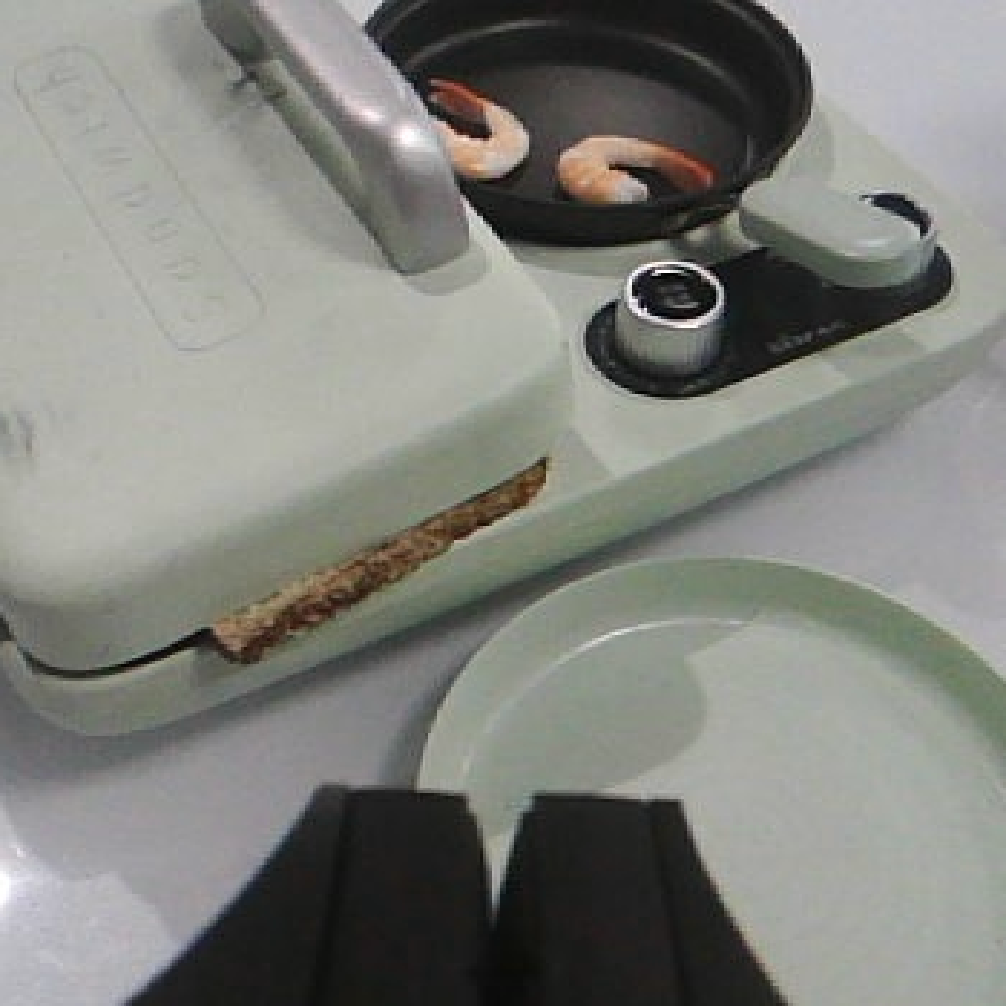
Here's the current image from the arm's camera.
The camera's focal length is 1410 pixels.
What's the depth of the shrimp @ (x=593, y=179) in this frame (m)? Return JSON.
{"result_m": 0.493}
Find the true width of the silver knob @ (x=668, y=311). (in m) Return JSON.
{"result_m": 0.033}
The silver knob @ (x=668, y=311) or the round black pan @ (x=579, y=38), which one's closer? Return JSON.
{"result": "silver knob"}
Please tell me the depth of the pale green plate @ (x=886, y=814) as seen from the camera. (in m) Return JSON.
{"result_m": 0.404}
